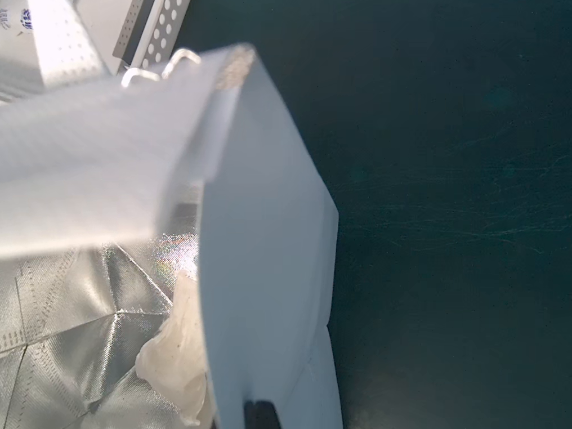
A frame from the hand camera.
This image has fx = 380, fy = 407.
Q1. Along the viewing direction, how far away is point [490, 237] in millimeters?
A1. 311 millimeters

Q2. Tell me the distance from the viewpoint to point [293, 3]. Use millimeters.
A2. 376 millimeters

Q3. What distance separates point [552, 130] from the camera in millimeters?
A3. 318 millimeters

